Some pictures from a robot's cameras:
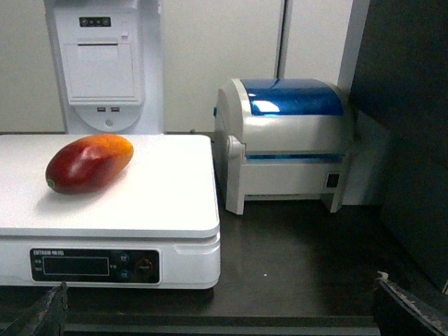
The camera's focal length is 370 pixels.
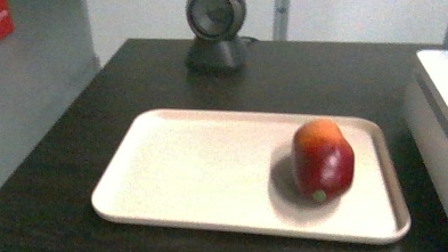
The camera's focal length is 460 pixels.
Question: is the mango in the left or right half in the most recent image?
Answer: right

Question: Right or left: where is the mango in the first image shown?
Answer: left

